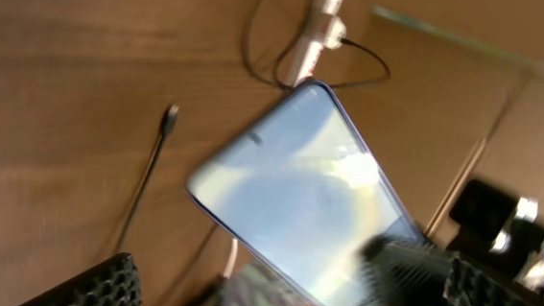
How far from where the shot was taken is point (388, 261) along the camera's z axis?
0.18 m

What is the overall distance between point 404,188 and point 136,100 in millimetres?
862

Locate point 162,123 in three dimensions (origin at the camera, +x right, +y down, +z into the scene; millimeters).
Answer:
(-114, -31, 332)

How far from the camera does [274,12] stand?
16.98 inches

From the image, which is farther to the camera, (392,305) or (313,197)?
(392,305)

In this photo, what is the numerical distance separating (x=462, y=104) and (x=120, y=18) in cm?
91.1

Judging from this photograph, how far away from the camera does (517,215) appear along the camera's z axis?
0.20 m

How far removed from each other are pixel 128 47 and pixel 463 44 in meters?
0.91

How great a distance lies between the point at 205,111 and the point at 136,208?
139mm

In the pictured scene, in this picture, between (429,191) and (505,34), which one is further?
(429,191)

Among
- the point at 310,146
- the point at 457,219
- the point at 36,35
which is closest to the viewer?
the point at 310,146

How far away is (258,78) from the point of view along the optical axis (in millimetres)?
474

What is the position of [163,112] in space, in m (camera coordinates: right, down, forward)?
(-0.110, -0.041, 0.325)

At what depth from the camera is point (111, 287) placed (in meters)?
0.09

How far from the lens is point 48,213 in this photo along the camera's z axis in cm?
25.8

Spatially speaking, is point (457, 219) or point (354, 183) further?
point (457, 219)

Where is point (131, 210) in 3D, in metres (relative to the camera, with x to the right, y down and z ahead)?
(-0.154, 0.064, 0.350)

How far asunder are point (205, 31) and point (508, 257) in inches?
12.82

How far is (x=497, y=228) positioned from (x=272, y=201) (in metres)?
0.16

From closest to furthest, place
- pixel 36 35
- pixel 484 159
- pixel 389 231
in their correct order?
pixel 389 231 < pixel 36 35 < pixel 484 159

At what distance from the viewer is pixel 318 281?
0.17 m

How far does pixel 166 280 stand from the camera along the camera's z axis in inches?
19.71

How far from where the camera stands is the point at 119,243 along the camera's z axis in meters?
0.35
